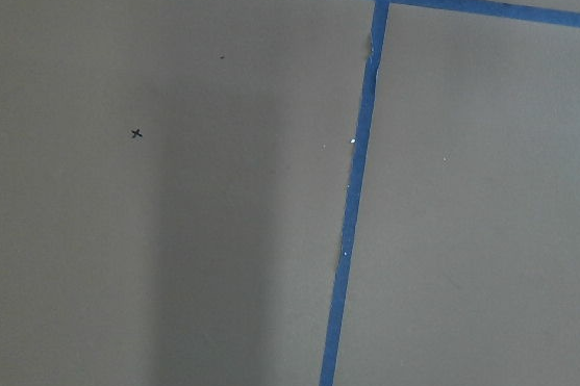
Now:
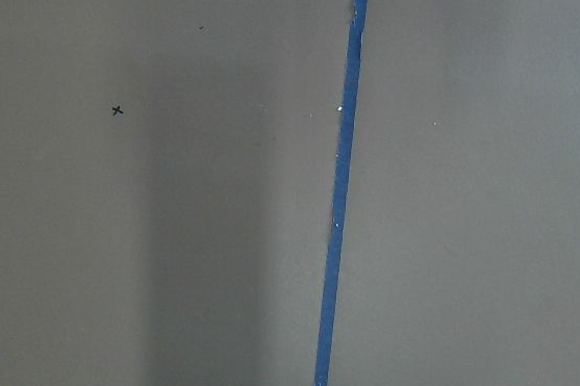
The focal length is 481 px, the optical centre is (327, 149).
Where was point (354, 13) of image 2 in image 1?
[371, 49]
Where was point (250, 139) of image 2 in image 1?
[264, 167]
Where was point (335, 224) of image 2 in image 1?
[344, 252]
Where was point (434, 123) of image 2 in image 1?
[444, 159]
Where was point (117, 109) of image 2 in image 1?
[136, 132]
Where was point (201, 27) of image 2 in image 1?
[222, 57]
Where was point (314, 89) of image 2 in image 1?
[329, 122]
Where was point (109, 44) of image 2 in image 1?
[133, 69]
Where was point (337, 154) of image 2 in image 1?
[349, 185]
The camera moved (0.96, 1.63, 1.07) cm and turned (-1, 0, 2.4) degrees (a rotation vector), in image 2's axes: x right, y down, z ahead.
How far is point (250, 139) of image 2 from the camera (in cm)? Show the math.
In image 1: (264, 167)
Lens distortion: small
With the camera's turn undone = (264, 167) rotated by (1, 0, -2.4) degrees = (265, 161)
Disparity in y = 161 - 139 = 22 px
Pixels from centre = 161 - 149 = 12 px
Depth = (focal length · move down - pixels from centre · move ahead) / disparity = (481 · 1.63 - 12 · 1.07) / 22 = (784.03 - 12.84) / 22 = 771.19 / 22 = 35.1 cm
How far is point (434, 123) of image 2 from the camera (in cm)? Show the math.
In image 1: (444, 159)
Lens distortion: small
With the camera's turn undone = (444, 159) rotated by (1, 0, -2.4) degrees = (444, 146)
Disparity in y = 146 - 123 = 23 px
Pixels from centre = 146 - 149 = -3 px
Depth = (focal length · move down - pixels from centre · move ahead) / disparity = (481 · 1.63 - (-3) · 1.07) / 23 = (784.03 - (-3.21)) / 23 = 787.24 / 23 = 34.2 cm
